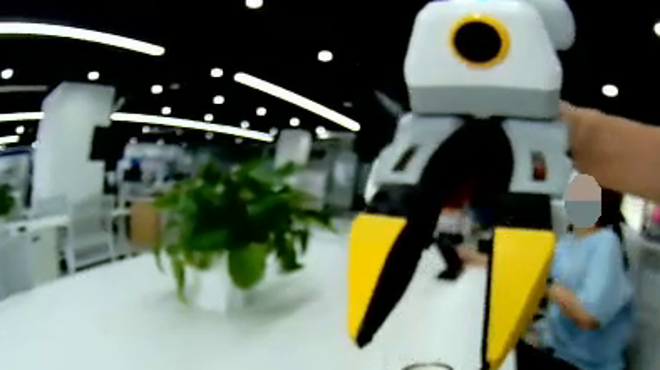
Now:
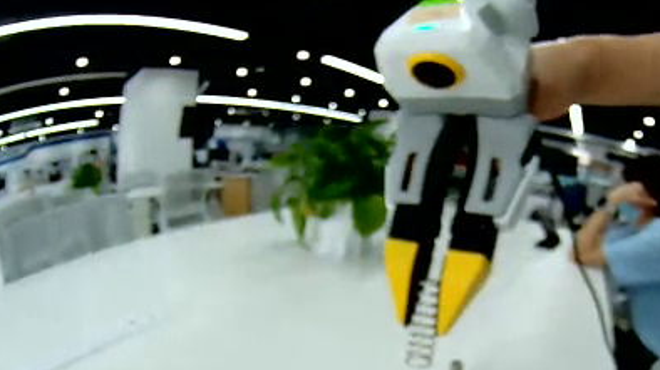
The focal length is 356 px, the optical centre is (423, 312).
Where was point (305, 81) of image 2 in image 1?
[218, 99]
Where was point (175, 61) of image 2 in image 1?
[93, 75]
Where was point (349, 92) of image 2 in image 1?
[261, 111]
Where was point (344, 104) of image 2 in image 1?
[255, 123]
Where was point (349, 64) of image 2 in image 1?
[261, 82]
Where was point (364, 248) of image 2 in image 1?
[247, 300]
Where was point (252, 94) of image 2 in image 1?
[166, 112]
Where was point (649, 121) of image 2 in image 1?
hidden
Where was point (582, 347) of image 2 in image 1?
out of view
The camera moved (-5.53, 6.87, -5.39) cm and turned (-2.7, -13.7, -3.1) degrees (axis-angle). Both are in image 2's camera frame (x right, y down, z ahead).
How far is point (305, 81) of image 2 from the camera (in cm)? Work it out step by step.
Match in image 1: (218, 99)
Lens distortion: too large to triangulate
Estimated depth: about 491.6 cm
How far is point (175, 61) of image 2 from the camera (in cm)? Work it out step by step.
Match in image 1: (93, 75)
Lens distortion: too large to triangulate
Estimated depth: about 346.6 cm
